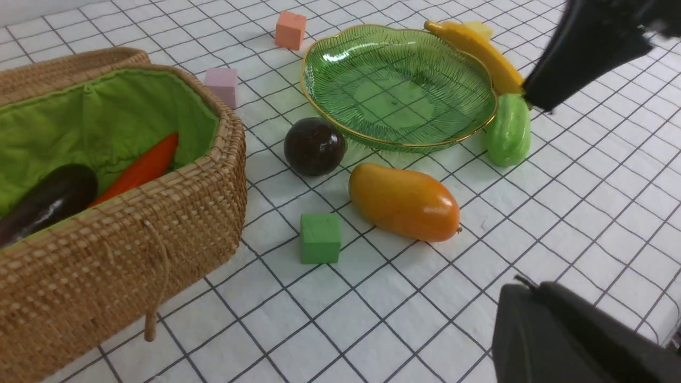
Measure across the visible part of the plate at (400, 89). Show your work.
Real size ~ 24.8 cm
Edges: (301, 77), (497, 101)
Apparent size = sqrt((497 - 301)**2 + (101 - 77)**2) = 197 px
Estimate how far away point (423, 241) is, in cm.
47.1
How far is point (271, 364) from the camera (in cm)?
39.0
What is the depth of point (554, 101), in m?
0.313
